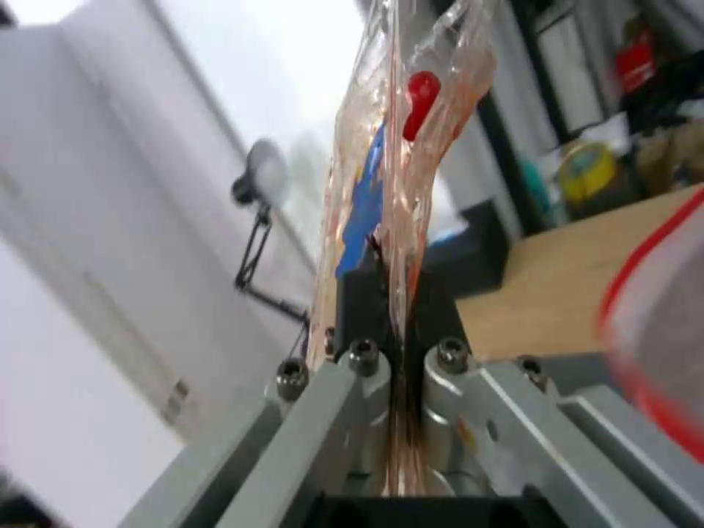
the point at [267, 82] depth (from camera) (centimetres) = 99
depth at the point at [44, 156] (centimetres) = 96
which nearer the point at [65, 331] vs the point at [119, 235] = point at [65, 331]
